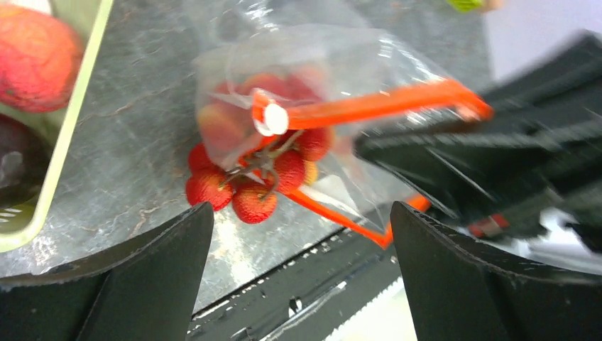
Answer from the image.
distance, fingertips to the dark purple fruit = 17.6 cm
